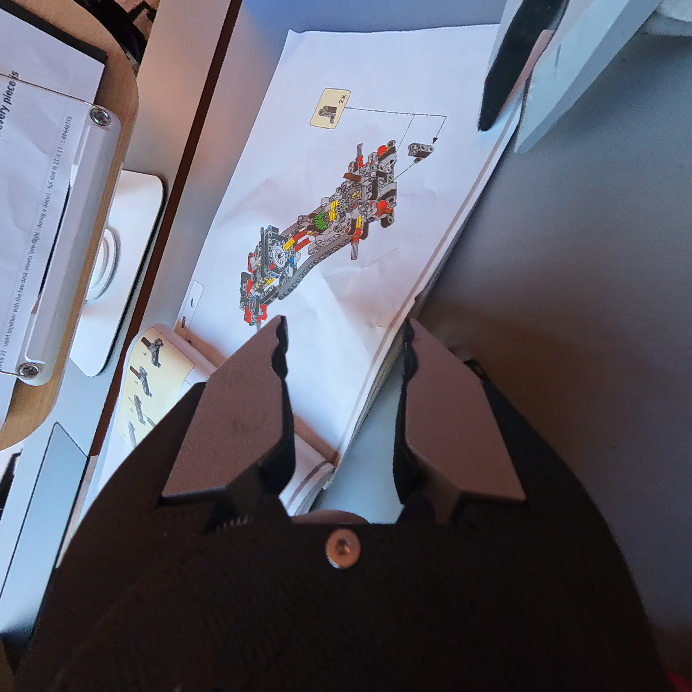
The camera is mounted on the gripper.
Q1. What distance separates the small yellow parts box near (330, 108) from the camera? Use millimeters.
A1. 204 millimeters.

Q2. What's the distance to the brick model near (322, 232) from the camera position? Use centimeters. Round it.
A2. 19 centimeters.

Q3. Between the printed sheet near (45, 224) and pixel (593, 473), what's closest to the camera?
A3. Pixel (593, 473).

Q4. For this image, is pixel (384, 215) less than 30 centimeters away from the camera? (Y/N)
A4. Y.

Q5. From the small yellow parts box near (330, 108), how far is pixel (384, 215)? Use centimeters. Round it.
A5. 10 centimeters.

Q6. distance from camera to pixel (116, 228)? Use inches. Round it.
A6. 13 inches.

